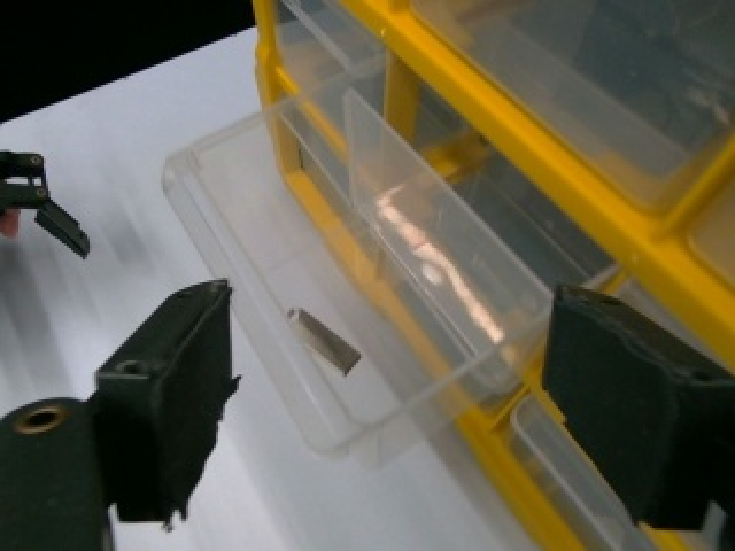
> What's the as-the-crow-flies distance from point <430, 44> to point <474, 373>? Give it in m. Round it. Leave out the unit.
0.11
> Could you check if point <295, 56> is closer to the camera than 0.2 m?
No.
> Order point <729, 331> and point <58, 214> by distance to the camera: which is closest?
point <729, 331>
